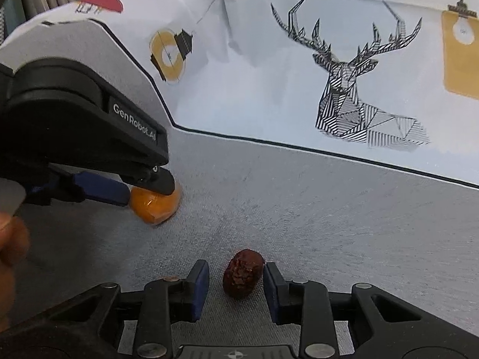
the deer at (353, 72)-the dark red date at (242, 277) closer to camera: dark red date
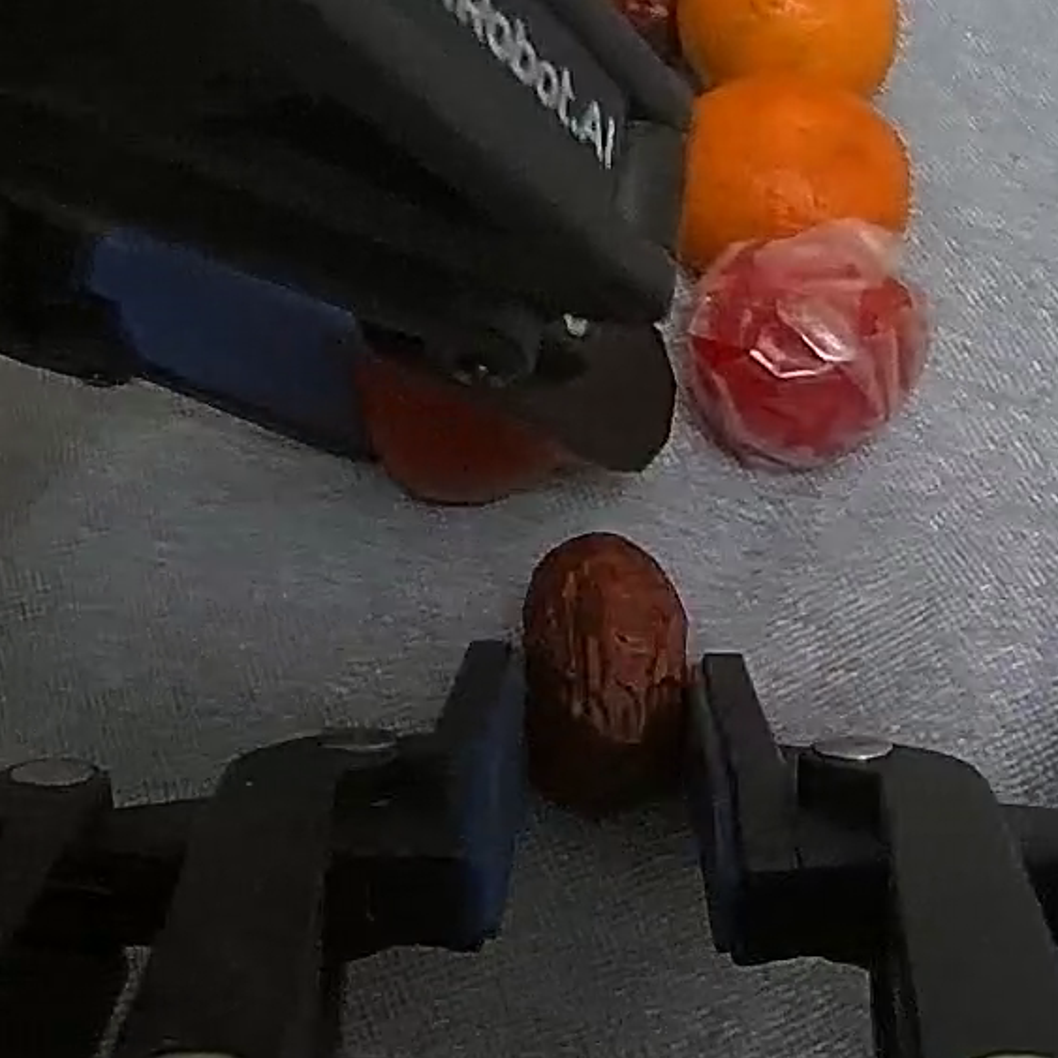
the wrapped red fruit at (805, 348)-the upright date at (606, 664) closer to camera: upright date
